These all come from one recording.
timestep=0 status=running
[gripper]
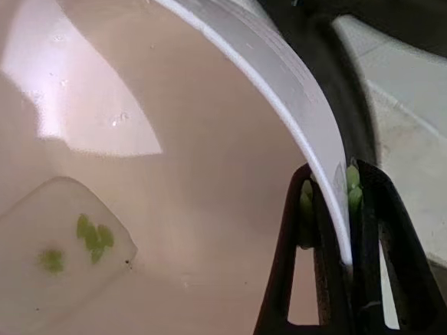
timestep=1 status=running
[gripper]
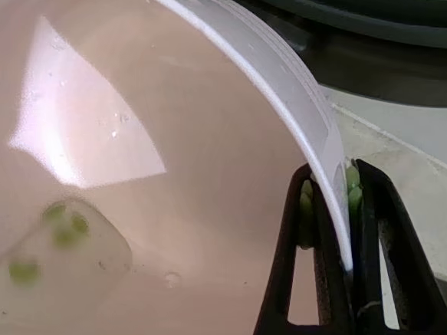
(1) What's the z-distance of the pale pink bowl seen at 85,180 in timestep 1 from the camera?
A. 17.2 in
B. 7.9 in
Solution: B. 7.9 in
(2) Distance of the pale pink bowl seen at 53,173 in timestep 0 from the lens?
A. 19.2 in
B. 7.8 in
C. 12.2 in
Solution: B. 7.8 in
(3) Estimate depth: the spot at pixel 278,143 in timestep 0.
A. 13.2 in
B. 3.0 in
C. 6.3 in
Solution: C. 6.3 in
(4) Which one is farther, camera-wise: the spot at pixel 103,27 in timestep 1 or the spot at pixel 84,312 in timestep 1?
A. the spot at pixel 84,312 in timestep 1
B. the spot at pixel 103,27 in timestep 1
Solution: A. the spot at pixel 84,312 in timestep 1
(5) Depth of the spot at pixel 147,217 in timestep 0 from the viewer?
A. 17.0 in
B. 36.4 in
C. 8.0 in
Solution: C. 8.0 in
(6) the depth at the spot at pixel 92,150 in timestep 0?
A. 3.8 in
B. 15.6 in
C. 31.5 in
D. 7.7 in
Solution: D. 7.7 in
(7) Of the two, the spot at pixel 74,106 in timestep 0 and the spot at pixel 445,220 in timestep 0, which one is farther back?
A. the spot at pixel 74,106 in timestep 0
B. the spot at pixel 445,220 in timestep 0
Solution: B. the spot at pixel 445,220 in timestep 0
